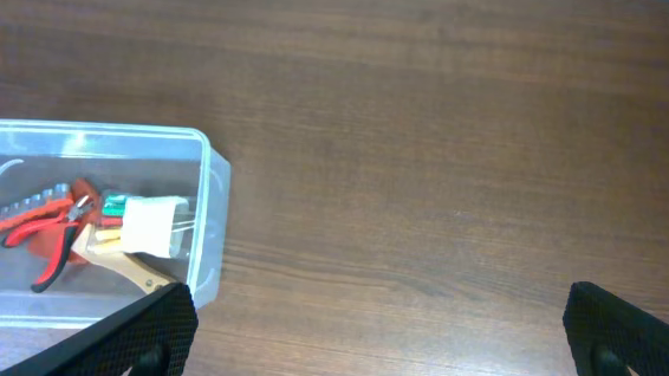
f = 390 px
The gap between the jaw tips and the beige handle at pixel 119,263 is about 43.5 centimetres.
